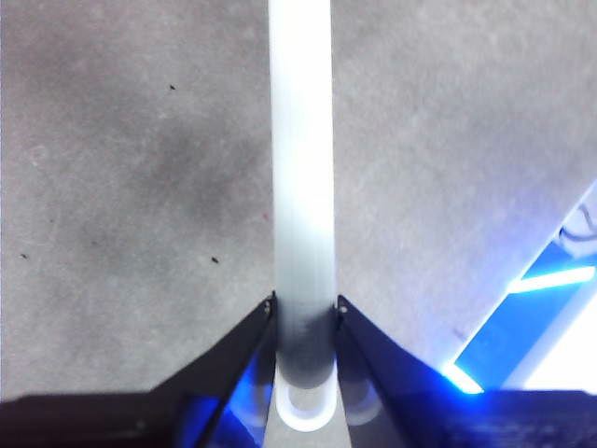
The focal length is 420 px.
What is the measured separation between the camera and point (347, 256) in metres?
0.268

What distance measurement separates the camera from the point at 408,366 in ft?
0.287

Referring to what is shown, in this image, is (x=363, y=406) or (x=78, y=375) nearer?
(x=363, y=406)

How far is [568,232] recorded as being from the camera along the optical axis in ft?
0.870

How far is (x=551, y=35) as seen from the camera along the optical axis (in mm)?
284

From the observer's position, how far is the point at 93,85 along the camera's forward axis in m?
0.289

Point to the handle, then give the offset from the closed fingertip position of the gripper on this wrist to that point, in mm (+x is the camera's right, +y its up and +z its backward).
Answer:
[300,187], offset (-1, 37, 18)

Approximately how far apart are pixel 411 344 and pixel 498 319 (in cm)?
5.5

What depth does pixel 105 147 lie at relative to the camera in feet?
0.926

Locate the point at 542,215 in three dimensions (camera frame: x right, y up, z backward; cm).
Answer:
(14.8, 0.6, -26.7)

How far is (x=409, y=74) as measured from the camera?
283 millimetres

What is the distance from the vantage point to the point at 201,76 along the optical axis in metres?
0.288

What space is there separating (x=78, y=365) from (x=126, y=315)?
4.1 centimetres

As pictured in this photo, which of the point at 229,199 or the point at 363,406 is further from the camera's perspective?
the point at 229,199

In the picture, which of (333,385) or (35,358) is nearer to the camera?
(333,385)

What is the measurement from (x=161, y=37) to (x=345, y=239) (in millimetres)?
187

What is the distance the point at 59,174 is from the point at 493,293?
0.948ft

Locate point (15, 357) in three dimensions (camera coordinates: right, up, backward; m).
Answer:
(-0.182, -0.083, -0.265)
